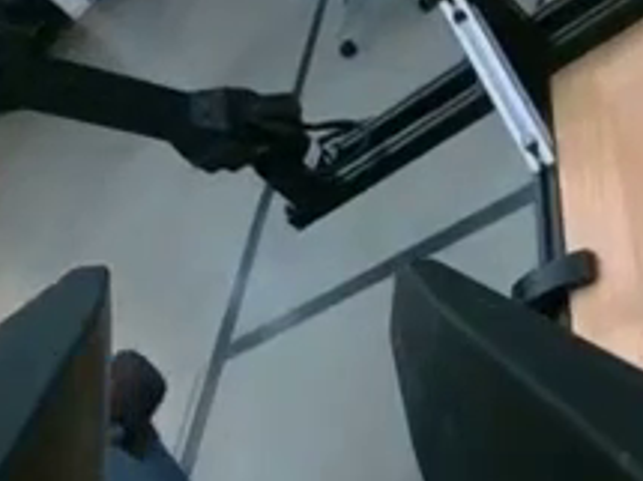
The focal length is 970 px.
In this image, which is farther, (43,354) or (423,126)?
(423,126)

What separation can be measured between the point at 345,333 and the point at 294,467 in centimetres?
37.4

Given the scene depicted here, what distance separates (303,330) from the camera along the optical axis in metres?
2.616

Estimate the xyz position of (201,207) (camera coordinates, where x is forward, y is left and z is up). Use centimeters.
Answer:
(372.3, 46.9, 12.8)

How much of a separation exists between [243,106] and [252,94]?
0.079 feet

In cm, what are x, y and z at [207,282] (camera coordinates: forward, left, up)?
(324.3, 38.7, -13.7)

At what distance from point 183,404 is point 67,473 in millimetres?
2776

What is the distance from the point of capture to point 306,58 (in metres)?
3.710

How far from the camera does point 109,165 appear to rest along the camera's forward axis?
4922 mm

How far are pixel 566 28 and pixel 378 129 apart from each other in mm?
195

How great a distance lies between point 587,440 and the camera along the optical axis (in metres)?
0.072

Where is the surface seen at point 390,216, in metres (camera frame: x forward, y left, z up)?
(2.677, -0.173, 0.069)

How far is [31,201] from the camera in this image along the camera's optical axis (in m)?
5.080

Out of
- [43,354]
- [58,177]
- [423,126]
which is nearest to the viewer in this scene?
[43,354]

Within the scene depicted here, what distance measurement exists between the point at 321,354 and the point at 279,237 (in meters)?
0.715

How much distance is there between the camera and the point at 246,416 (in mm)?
2512

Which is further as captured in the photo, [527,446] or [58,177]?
[58,177]

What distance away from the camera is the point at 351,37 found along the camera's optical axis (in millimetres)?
3601

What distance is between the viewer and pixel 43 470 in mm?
71

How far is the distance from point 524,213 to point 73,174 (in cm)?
329.6

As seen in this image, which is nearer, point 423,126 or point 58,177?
point 423,126

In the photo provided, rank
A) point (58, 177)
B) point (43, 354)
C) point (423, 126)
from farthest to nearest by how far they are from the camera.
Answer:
point (58, 177) > point (423, 126) > point (43, 354)

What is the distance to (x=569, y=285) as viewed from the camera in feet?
2.084
